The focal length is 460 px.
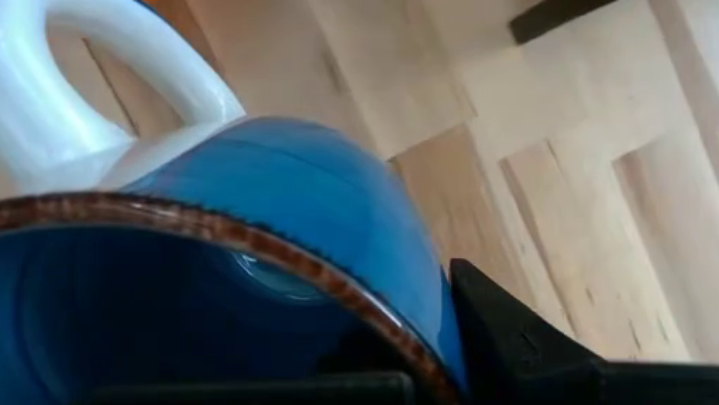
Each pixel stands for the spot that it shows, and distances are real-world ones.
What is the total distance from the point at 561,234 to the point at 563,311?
3.5cm

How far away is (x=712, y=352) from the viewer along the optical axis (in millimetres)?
205

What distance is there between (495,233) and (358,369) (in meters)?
0.15

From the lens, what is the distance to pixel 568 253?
20.0cm

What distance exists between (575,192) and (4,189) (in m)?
0.24

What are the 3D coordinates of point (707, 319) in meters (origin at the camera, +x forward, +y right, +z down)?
(0.203, 0.164, 0.055)

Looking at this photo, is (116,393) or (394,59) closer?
(116,393)

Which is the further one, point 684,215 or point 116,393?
point 684,215

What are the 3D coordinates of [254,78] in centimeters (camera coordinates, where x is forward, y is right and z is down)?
(19.2, -4.3, -5.1)

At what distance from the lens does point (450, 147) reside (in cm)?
19.5

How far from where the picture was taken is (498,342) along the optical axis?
0.07 metres

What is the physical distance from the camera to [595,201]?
0.649 feet

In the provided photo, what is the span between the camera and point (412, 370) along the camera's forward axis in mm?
61

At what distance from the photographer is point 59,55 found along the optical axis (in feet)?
0.62

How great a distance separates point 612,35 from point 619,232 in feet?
0.28

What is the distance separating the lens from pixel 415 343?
62 millimetres

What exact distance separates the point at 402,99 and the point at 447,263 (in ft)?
0.24

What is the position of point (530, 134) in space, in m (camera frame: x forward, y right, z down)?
(0.195, 0.075, -0.029)

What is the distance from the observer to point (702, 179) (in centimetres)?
19.8
